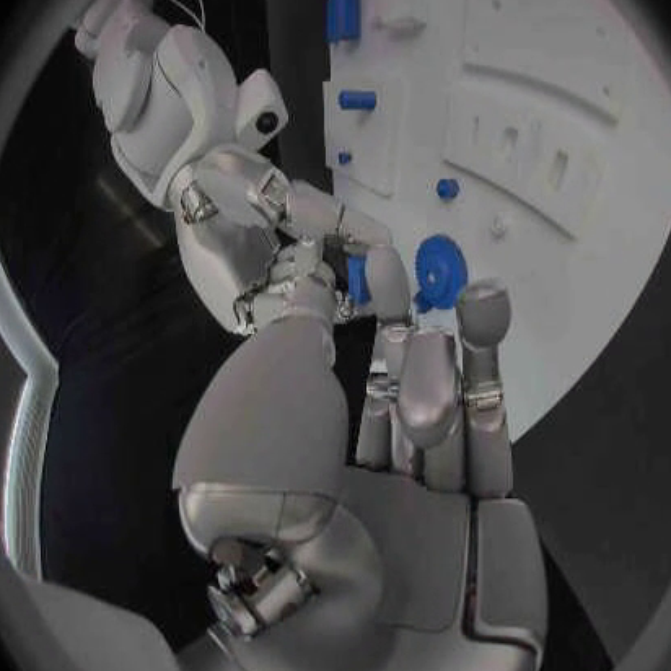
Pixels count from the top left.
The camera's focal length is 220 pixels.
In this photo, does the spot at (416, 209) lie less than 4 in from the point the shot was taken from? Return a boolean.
false
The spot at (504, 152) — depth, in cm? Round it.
10 cm
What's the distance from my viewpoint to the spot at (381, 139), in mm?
194 mm
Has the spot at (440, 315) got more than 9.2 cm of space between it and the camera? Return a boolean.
true
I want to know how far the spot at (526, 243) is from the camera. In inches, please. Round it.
4 in
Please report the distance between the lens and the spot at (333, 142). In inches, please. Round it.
11 in
